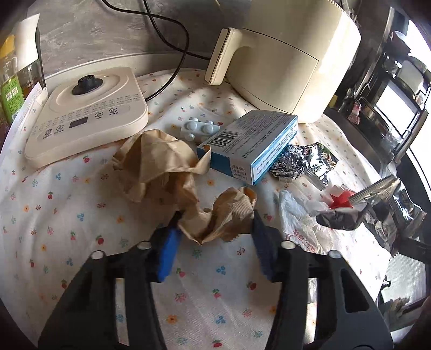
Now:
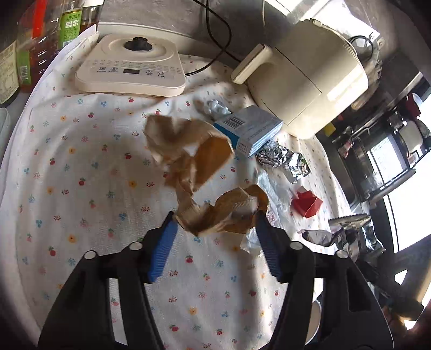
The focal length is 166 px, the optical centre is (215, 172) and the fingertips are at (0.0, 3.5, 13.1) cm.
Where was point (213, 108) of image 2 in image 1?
[195, 131]
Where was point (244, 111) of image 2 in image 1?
[240, 120]
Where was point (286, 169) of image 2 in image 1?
[310, 175]
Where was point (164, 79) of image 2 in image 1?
[119, 116]
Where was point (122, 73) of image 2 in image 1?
[68, 129]
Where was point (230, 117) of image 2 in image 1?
[219, 133]
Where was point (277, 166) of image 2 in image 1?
[298, 175]
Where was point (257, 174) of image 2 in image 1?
[279, 199]
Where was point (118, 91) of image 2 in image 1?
[70, 153]
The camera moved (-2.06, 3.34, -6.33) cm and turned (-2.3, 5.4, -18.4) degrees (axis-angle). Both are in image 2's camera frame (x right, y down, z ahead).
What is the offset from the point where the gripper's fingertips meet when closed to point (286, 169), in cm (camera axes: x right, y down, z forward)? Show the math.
Same point in image 1: (310, 175)
Lens distortion: too large to triangulate
Depth by eye ≈ 24.3 cm
Right of the camera ≈ 11.2 cm
Down from the camera ≈ -0.5 cm
From the fingertips = (right, down, depth) - fingertips = (11.2, -0.5, 24.3) - (0.0, 3.5, 13.1) = (11.2, -4.0, 11.2) cm
Between the fingers? no
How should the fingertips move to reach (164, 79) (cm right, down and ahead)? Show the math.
Same point in image 1: (119, 116)
Lens distortion: too large to triangulate
Depth by eye ≈ 20.1 cm
Right of the camera ≈ -7.1 cm
Down from the camera ≈ -13.2 cm
From the fingertips = (right, down, depth) - fingertips = (-7.1, -13.2, 20.1) - (0.0, 3.5, 13.1) = (-7.1, -16.7, 7.0) cm
Between the fingers? no
